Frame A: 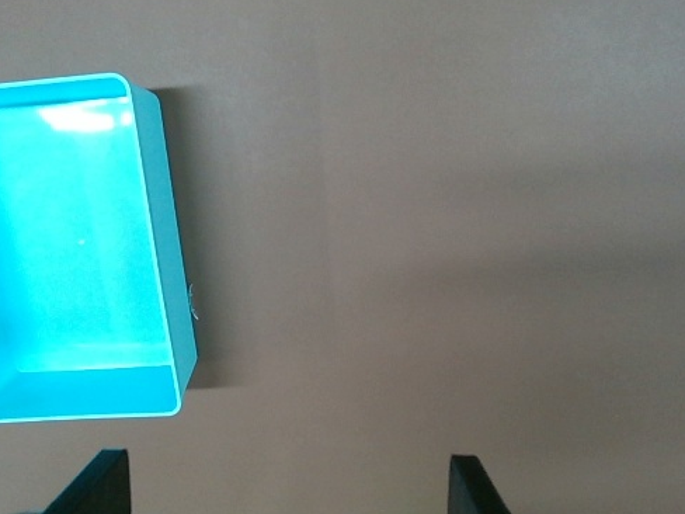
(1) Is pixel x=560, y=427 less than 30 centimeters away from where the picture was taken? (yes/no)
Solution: No
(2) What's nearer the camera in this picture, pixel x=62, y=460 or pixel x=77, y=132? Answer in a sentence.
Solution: Pixel x=77, y=132 is closer.
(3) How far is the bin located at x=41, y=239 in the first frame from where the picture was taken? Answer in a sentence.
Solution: The bin located at x=41, y=239 in the first frame sits about 59.0 centimeters away.
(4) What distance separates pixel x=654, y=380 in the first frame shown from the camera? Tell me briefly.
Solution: Around 62.1 centimeters.
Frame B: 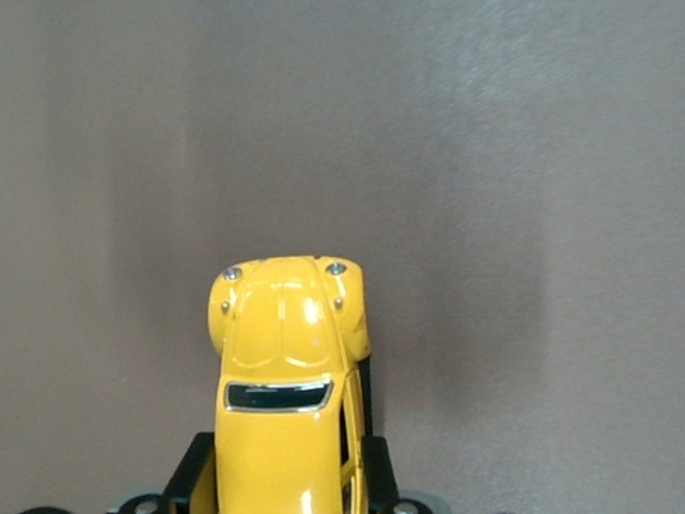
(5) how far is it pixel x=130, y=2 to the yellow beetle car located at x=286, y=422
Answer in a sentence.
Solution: They're about 15.6 centimeters apart.
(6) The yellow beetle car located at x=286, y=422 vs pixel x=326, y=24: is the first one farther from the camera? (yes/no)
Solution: No
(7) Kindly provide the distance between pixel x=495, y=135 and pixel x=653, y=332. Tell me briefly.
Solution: Around 7.5 centimeters, point to point.
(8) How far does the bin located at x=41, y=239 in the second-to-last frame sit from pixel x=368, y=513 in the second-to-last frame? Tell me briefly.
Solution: Approximately 50.5 centimeters.
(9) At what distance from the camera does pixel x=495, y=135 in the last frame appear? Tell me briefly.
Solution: Around 17.0 centimeters.
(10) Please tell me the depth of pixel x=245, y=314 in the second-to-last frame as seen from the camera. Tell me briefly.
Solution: Roughly 60.8 centimeters.
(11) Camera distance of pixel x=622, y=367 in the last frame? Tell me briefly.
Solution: 16.2 centimeters.
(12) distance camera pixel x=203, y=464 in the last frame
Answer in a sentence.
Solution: I'd estimate 13.9 centimeters.
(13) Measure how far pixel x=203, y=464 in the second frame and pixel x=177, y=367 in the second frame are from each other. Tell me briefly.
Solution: Somewhere around 5.6 centimeters.
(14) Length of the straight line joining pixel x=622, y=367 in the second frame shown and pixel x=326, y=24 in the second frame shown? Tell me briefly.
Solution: Roughly 14.1 centimeters.
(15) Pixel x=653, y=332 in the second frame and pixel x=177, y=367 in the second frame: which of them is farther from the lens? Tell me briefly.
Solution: Probably pixel x=177, y=367 in the second frame.
